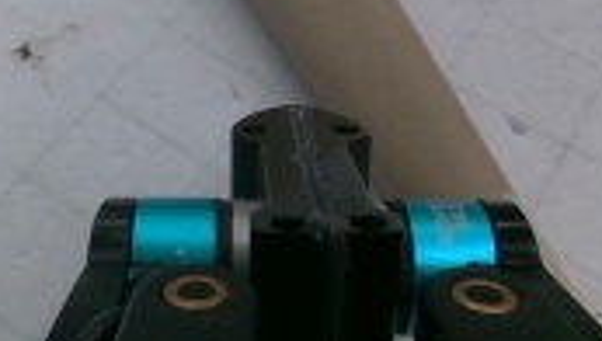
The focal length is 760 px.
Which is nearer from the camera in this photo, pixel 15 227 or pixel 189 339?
pixel 189 339

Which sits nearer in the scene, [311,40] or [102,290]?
[102,290]

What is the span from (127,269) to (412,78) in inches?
2.02

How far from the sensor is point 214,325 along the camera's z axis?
63mm

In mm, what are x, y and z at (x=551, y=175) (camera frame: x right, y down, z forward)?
(41, 1, 131)

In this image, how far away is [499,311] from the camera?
68mm

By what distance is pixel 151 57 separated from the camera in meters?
0.14

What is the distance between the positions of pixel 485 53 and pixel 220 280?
9.1 cm

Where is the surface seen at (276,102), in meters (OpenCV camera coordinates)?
(-0.005, -0.012, 0.134)

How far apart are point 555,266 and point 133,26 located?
3.30 inches

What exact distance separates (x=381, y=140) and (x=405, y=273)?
1.29 inches

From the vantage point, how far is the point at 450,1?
0.15 m

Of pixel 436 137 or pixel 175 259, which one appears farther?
pixel 436 137

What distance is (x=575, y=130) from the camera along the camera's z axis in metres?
0.14

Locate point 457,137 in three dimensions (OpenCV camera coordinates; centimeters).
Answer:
(2.1, -0.5, 10.6)

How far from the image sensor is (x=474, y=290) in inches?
2.83

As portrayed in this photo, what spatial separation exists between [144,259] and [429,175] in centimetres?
4.4

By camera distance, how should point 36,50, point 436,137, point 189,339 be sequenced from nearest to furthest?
1. point 189,339
2. point 436,137
3. point 36,50

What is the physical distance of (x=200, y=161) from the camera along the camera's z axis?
126mm

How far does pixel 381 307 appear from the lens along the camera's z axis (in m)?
0.07

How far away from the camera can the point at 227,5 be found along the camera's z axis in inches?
5.68

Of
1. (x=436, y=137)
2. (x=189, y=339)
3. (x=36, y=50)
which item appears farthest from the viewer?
(x=36, y=50)
